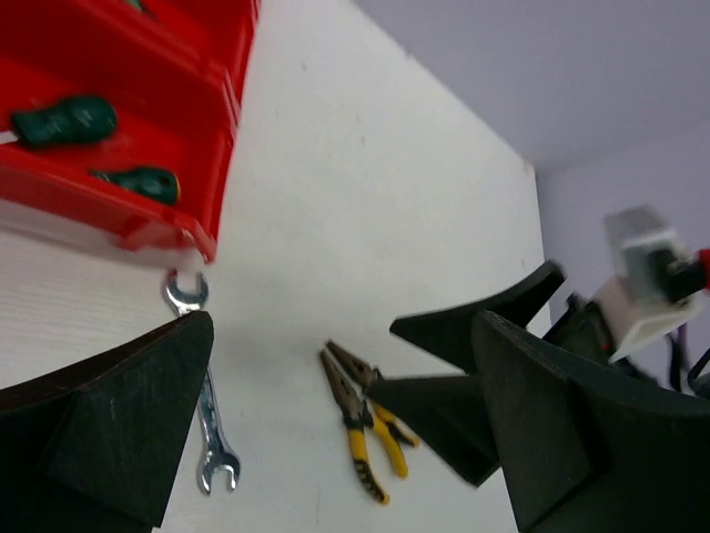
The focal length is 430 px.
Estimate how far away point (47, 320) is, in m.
0.268
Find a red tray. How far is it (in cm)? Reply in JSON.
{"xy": [169, 67], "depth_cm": 28.9}
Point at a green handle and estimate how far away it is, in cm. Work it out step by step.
Position in the image: (82, 119)
Opposite edges: (62, 100), (66, 142)
Span in the image = sqrt((66 - 62)^2 + (142 - 100)^2) = 42 px
Physical span: about 2.7 cm
Depth = focal length * physical span / span in the image = 430 * 2.7 / 42 = 27.6 cm
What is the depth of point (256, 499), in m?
0.340
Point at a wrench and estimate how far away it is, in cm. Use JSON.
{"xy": [217, 455], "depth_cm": 32.5}
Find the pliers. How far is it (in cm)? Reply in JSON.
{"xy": [358, 416], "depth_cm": 41.9}
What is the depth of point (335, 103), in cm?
51.6
